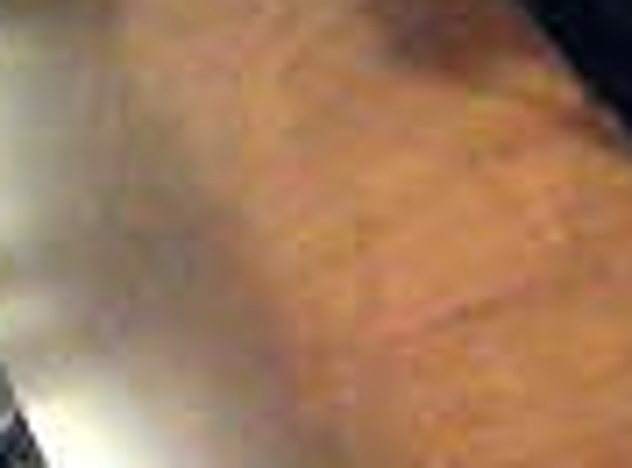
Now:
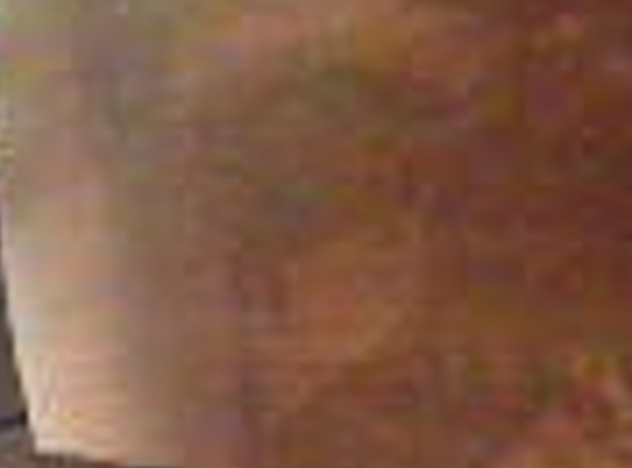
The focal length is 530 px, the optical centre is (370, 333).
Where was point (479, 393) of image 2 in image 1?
out of view
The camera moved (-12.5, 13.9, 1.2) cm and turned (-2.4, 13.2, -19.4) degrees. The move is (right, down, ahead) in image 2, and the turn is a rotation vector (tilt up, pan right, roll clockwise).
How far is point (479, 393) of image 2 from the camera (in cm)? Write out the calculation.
Same point in image 1: out of view, so can't triangulate
Depth by eye ≈ 22.9 cm
